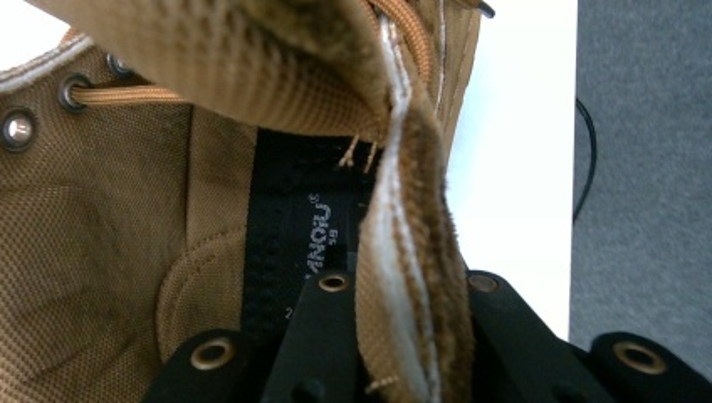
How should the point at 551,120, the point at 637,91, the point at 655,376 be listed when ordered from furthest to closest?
the point at 637,91
the point at 551,120
the point at 655,376

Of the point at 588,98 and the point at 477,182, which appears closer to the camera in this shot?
the point at 477,182

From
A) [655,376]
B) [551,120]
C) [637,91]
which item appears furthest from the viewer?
[637,91]

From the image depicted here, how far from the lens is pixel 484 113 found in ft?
0.954

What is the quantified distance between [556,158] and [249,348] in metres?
0.300

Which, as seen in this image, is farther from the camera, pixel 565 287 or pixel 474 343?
pixel 565 287

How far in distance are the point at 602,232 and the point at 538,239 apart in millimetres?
701

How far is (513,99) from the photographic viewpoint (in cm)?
28.8

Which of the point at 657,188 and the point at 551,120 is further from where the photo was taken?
the point at 657,188

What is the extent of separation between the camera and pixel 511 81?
28.6 centimetres

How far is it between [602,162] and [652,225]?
0.622 feet

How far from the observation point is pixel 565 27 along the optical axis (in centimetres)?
28.2

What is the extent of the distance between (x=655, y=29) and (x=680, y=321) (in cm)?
67.6

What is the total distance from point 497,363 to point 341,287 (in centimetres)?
3.3

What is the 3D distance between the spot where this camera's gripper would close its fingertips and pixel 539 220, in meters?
0.235

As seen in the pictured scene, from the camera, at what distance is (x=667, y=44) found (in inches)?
31.29

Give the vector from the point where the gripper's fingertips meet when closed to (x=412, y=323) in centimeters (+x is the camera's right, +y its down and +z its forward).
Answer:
(0.0, 1.3, -5.3)

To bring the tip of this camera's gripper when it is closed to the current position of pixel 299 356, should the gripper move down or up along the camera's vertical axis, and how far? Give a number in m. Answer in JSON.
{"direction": "down", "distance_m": 0.018}

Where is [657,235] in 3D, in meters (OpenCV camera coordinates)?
(0.702, 0.081, 0.842)

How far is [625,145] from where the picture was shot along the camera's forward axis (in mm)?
828

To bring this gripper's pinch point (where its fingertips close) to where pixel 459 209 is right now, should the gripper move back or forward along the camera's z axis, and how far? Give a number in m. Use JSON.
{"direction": "forward", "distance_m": 0.190}

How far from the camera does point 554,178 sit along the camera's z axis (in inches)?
11.65

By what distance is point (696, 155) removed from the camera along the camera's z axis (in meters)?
0.810

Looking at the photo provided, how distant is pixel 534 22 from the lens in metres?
0.281

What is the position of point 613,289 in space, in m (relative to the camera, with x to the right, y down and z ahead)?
(0.617, 0.211, 0.865)

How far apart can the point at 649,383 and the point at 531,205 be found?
0.263 metres

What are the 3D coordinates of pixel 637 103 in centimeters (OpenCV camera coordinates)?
(63.5, -22.1, 81.6)
